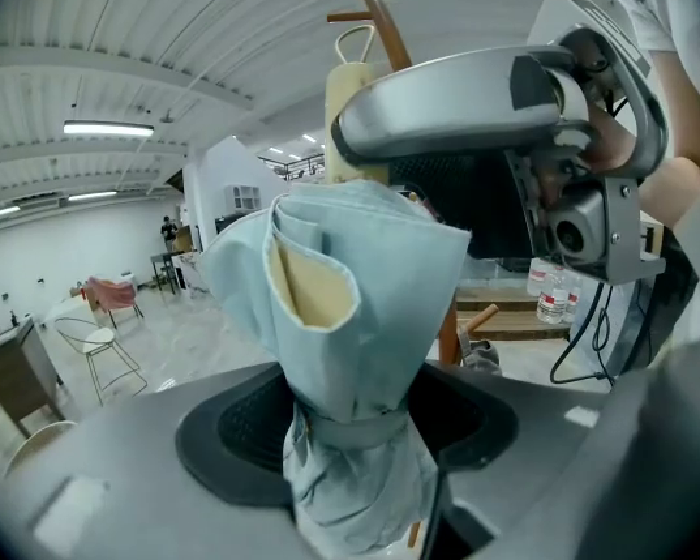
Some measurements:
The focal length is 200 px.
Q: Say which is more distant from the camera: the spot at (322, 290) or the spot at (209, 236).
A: The spot at (209, 236) is the more distant one.
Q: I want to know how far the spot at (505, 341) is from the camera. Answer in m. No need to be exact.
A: Its depth is about 1.3 m.
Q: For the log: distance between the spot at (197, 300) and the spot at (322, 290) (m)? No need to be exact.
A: ~3.7 m
